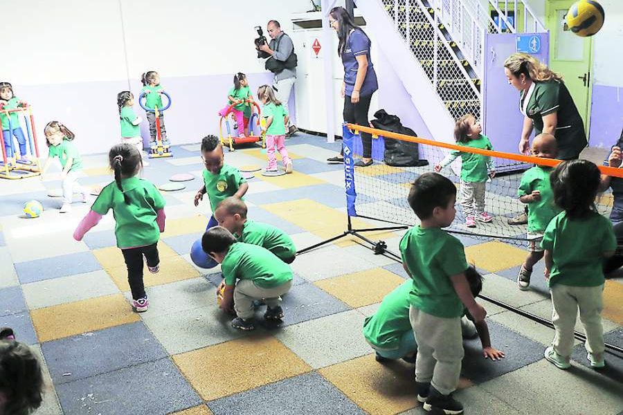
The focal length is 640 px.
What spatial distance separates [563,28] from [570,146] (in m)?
5.87

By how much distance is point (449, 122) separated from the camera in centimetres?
935

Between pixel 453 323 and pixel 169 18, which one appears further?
pixel 169 18

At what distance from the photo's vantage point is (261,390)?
12.3 feet

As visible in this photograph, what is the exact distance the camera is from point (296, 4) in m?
14.1

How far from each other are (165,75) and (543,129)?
8.93m

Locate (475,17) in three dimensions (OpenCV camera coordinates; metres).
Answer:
(2.37, -2.75, 9.26)

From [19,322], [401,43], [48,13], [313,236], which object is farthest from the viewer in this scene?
[48,13]

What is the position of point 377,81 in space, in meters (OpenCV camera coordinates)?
(1.08, -2.05, 10.48)

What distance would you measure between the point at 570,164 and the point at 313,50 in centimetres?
1031

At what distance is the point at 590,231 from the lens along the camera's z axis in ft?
11.4

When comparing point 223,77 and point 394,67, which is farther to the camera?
point 223,77

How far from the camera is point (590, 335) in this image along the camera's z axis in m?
3.70

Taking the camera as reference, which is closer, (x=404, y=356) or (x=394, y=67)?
(x=404, y=356)

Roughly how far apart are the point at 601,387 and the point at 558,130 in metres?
3.14

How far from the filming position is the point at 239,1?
1354cm

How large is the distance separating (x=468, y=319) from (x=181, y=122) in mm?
10446

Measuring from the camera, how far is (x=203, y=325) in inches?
184

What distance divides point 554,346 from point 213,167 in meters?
3.03

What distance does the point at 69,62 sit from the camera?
1226 cm

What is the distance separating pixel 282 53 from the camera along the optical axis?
13.2 metres

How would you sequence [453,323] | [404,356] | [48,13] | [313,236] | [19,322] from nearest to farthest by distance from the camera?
[453,323] < [404,356] < [19,322] < [313,236] < [48,13]

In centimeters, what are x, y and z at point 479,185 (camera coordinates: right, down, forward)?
(176, -23, 673)
